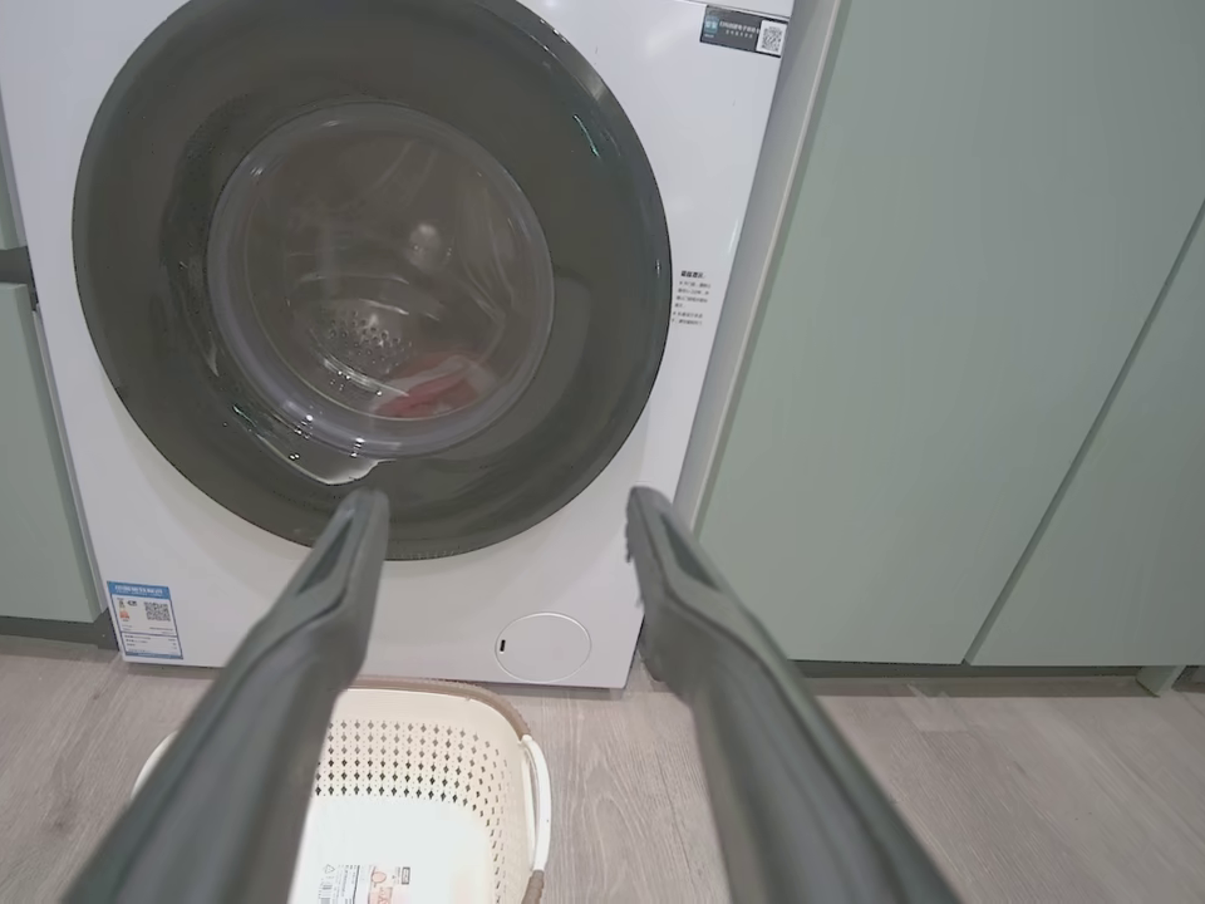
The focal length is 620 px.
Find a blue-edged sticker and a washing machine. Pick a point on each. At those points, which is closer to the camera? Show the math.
Blue-edged sticker: pixel (141, 600), depth ≈ 67.4 cm
Washing machine: pixel (380, 205), depth ≈ 52.8 cm
Depths: 52.8 < 67.4
Closer to the camera: washing machine
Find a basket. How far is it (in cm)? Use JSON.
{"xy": [431, 801], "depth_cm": 61.0}
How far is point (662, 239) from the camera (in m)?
0.497
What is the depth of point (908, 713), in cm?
82.1
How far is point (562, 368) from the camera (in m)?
0.546
